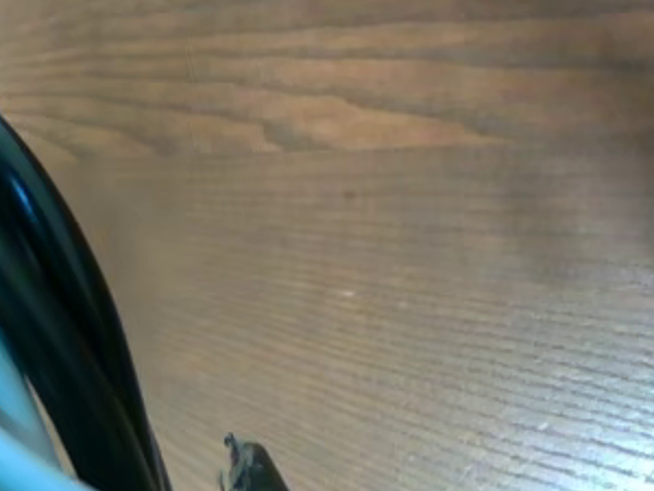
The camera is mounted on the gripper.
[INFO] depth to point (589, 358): 210 millimeters
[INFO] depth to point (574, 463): 213 millimeters
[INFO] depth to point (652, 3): 197 millimeters
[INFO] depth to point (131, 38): 362 millimeters
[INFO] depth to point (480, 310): 232 millimeters
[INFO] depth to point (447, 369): 240 millimeters
